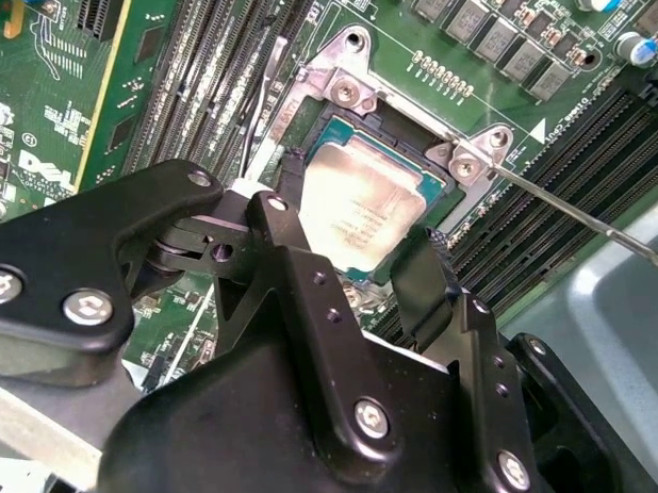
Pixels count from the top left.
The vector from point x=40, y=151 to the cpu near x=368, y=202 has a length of 12.1 cm.
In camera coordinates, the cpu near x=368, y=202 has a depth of 14.6 cm.
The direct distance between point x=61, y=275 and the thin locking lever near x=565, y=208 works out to 11.1 cm.
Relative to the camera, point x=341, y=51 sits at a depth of 12.4 cm.
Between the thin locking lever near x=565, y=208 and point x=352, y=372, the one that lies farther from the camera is the thin locking lever near x=565, y=208.
